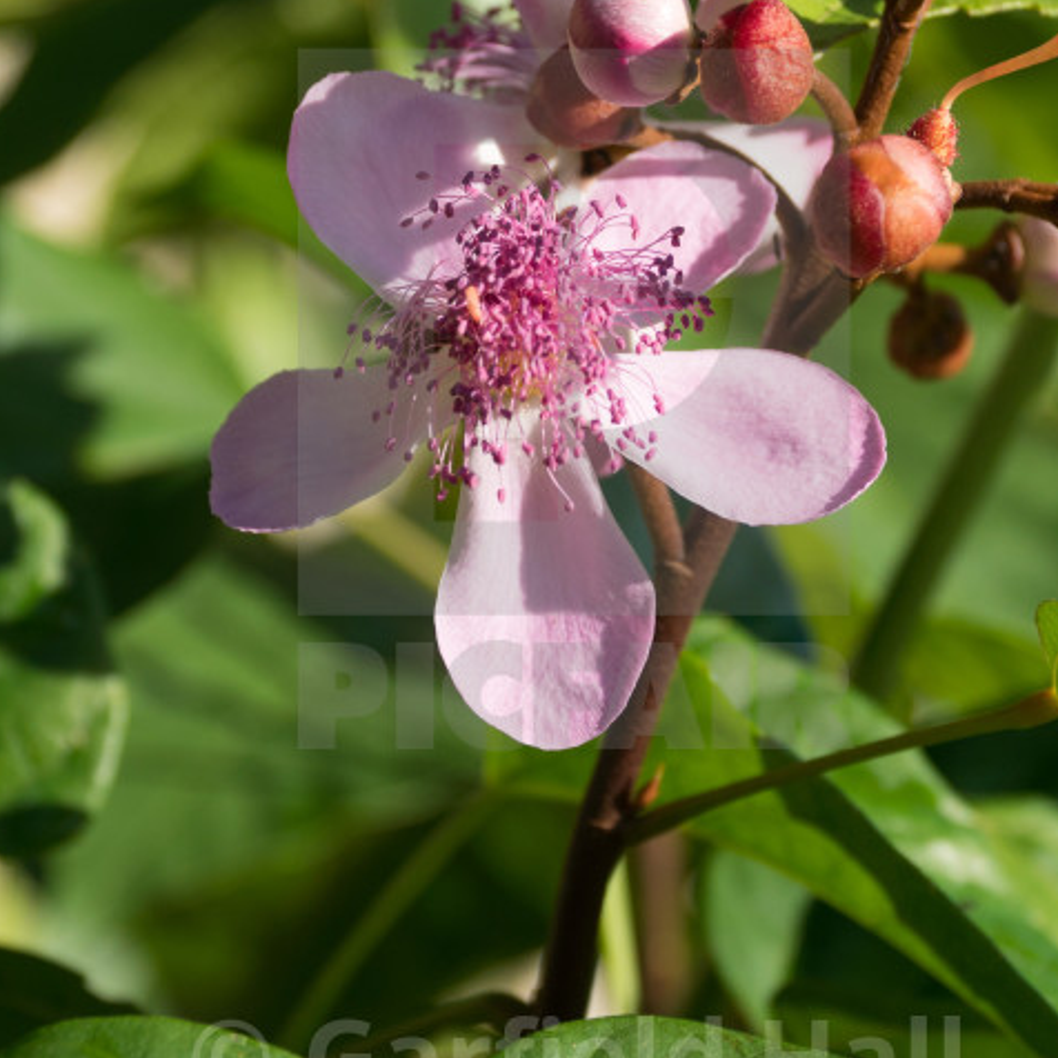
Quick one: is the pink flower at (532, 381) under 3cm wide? nope
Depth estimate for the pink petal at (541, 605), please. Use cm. 18.5
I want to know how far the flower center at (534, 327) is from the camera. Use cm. 19.2
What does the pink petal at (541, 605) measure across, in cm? 1.5
